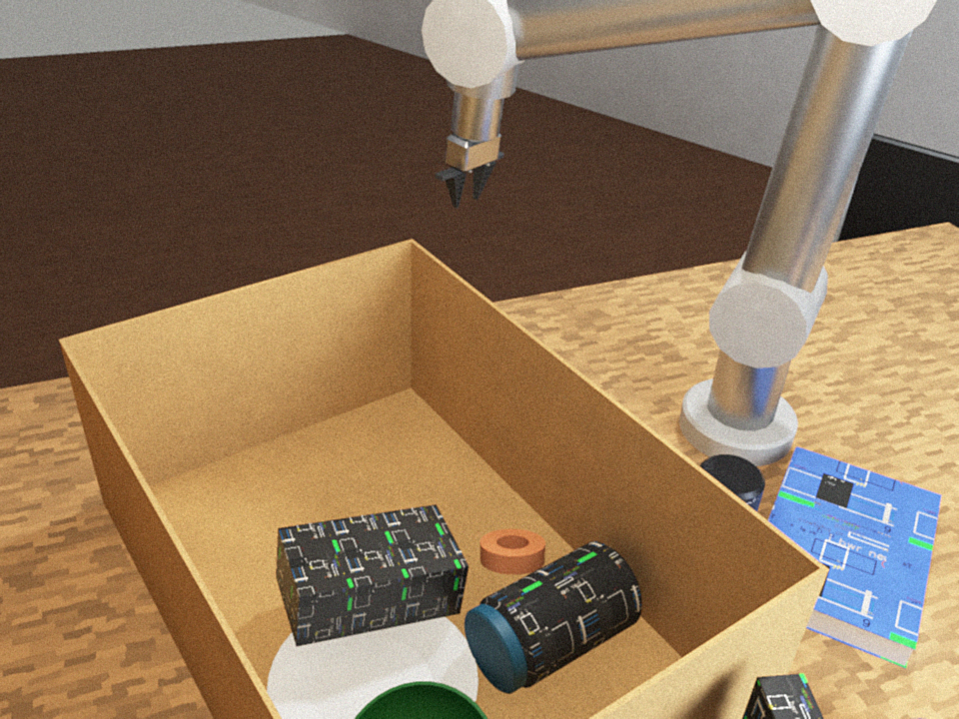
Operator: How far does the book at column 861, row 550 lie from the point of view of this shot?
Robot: 97.3 cm
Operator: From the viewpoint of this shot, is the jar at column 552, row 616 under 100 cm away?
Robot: yep
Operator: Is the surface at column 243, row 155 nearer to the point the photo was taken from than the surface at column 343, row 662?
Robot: nope
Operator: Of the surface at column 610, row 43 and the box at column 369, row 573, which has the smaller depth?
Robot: the box at column 369, row 573
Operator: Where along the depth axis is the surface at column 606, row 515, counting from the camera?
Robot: 91.8 cm
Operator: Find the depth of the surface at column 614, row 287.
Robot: 144.5 cm
